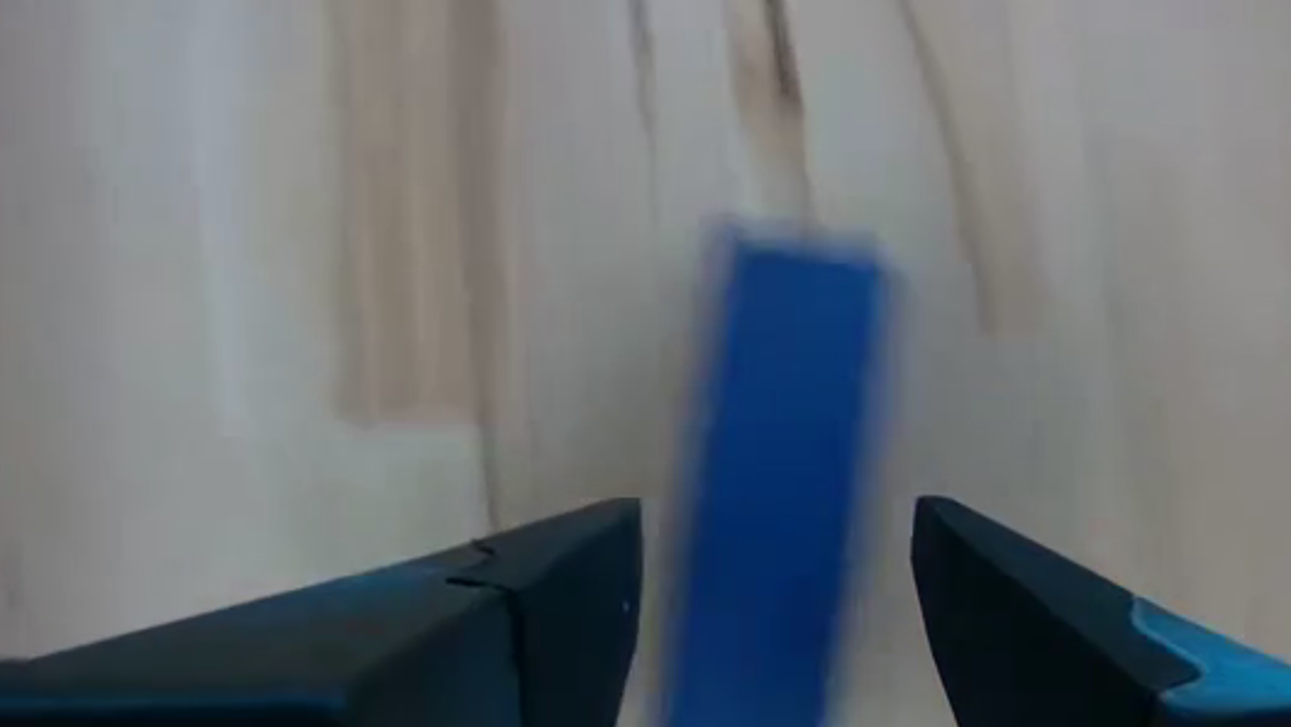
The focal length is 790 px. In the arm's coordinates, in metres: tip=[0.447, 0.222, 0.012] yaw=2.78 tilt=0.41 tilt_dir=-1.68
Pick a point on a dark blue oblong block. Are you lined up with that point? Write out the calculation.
Dark blue oblong block: pixel (769, 525)
Spot straight below the gripper: (780, 529)
Gap right in the image ~ -0.002 m
Gap up in the image ~ 0.000 m
Image right, in the arm's axes = (cos(yaw), sin(yaw)) = (cos(2.78), sin(2.78)) = (-0.935, 0.354)
Image up, in the arm's axes = (-sin(yaw), cos(yaw)) = (-0.354, -0.935)
Move = gap right * image right + gap up * image up = -0.002 * (-0.935, 0.354) + 0.000 * (-0.354, -0.935) = (0.002, -0.001) m
New position = tip + move = (0.447, 0.222) + (0.002, -0.001) = (0.449, 0.221) m
Distance to move = sqrt(0.002**2 + (-0.001)**2) = 0.002 m
Lined up (within 0.02 m)? 0.002 < 0.02, so yes
